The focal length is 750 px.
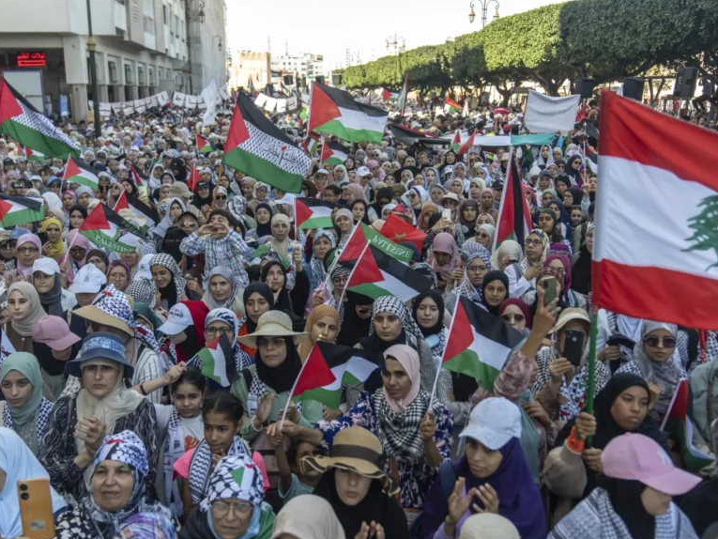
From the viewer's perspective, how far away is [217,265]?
275 inches

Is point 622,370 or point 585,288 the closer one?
point 622,370

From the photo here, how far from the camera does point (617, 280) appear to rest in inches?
125

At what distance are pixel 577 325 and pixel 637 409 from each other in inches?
41.6

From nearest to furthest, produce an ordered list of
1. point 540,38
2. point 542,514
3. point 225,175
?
point 542,514
point 225,175
point 540,38

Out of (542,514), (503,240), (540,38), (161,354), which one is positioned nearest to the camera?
(542,514)

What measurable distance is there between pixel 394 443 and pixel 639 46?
96.0ft

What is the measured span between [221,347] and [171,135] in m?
19.9

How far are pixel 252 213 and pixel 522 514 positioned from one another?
7790 millimetres

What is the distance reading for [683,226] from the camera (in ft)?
10.5

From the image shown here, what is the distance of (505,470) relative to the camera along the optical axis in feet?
10.0

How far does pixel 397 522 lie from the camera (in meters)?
3.09

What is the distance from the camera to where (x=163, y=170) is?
13444 mm

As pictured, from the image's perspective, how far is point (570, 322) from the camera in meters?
4.40

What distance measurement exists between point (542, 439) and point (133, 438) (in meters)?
1.97

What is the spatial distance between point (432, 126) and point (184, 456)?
23494 mm

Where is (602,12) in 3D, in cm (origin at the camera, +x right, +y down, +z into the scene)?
(1024, -1080, 3166)

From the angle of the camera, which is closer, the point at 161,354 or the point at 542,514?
the point at 542,514

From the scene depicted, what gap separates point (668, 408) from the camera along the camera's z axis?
3.98 meters

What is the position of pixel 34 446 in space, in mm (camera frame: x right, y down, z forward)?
(-1683, 917, 3874)

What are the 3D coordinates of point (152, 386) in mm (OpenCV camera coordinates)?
(-1100, 623, 3985)

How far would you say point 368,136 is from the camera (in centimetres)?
1116

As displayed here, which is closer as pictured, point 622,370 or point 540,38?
point 622,370
